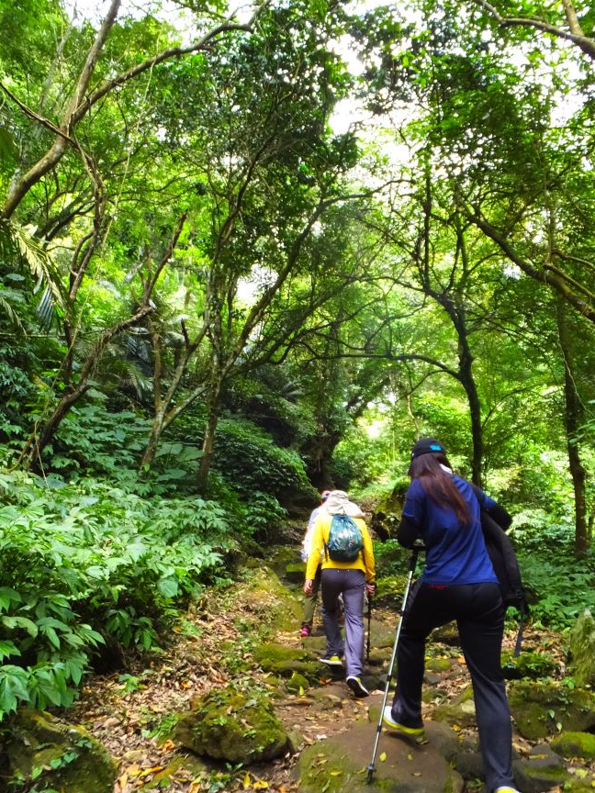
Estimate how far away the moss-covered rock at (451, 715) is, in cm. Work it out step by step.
Endpoints: (432, 718), (475, 710)
Actual size ≈ 34.9 cm
Size in the image = √((475 − 432)² + (718 − 710)²) = 44 px
Focal length ≈ 490 px
Distance from the camera = focal length × actual size ÷ size in the image = 490 × 34.9 ÷ 44 = 388.7 cm
